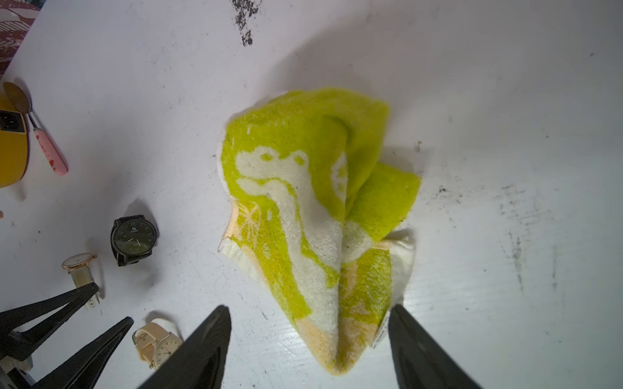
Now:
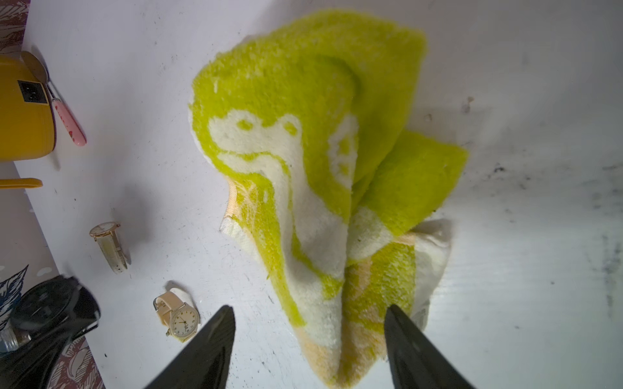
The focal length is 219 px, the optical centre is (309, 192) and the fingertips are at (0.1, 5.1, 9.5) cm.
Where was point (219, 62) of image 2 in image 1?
[253, 114]
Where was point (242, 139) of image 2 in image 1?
[261, 167]
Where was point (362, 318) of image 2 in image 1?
[352, 313]
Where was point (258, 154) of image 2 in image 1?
[269, 179]
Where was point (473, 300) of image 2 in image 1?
[435, 291]
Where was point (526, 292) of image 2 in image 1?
[470, 280]
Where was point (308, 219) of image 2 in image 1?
[316, 224]
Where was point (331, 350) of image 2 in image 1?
[331, 335]
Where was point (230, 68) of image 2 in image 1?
[262, 118]
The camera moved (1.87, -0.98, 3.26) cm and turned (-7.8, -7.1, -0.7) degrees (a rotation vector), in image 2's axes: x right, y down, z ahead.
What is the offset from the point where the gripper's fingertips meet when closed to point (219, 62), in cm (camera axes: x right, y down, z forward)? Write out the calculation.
Match in image 1: (253, 114)
Lens distortion: small
Without the rotation = (253, 114) rotated by (7.8, 7.1, 0.7) degrees = (280, 80)
Disparity in x = 280 - 219 = 61 px
Pixels from centre = 280 - 309 = -29 px
Depth = (focal length · move right - pixels from centre · move ahead) / disparity = (219 · 1.87 - (-29) · 3.26) / 61 = (409.53 - (-94.54)) / 61 = 504.07 / 61 = 8.3 cm
Right of the camera ≈ -3.4 cm
Down from the camera ≈ -4.6 cm
From the fingertips = (right, down, depth) - fingertips = (-3.4, -4.6, 8.3) - (0.1, 5.1, 9.5) = (-3.5, -9.7, -1.2) cm
Between the fingers? no
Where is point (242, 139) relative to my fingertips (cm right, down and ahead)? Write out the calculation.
Match in image 1: (261, 167)
Lens distortion: small
Without the rotation = (261, 167) rotated by (7.8, 7.1, 0.7) degrees = (289, 136)
Disparity in x = 289 - 242 = 47 px
Pixels from centre = 289 - 309 = -20 px
Depth = (focal length · move right - pixels from centre · move ahead) / disparity = (219 · 1.87 - (-20) · 3.26) / 47 = (409.53 - (-65.2)) / 47 = 474.73 / 47 = 10.1 cm
Right of the camera = (x - centre x) · depth / focal length = (242 - 309) · 10.1 / 219 = -3.1 cm
Down from the camera = (y - centre y) · depth / focal length = (139 - 192) · 10.1 / 219 = -2.4 cm
From the fingertips = (right, down, depth) - fingertips = (-3.1, -2.4, 10.1) - (0.1, 5.1, 9.5) = (-3.2, -7.5, 0.6) cm
Between the fingers? no
